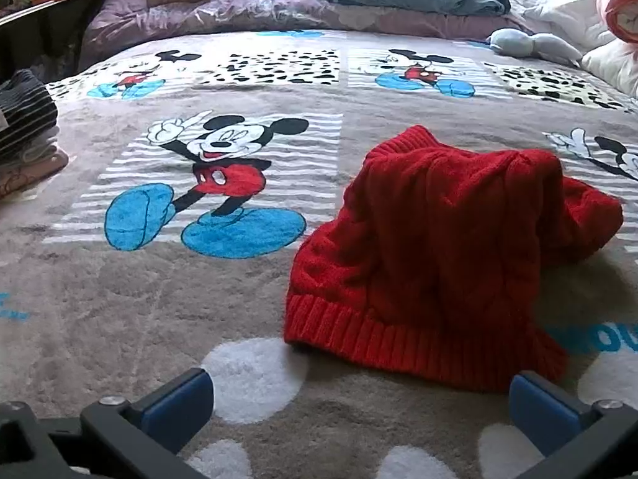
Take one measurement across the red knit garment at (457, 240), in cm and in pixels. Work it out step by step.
Physical span ≈ 15.9 cm
Edge pixels: (425, 378), (478, 153)
Apparent span = sqrt((478 - 425)^2 + (378 - 153)^2) = 231 px
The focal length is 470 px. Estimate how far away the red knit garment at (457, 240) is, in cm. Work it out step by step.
Depth = focal length * physical span / apparent span = 470 * 15.9 / 231 = 32.4 cm
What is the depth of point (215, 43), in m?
1.090
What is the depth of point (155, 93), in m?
0.751
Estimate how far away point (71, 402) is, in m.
0.255
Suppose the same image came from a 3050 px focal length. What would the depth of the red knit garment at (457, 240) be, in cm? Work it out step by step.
Depth = focal length * physical span / apparent span = 3050 * 15.9 / 231 = 209.9 cm
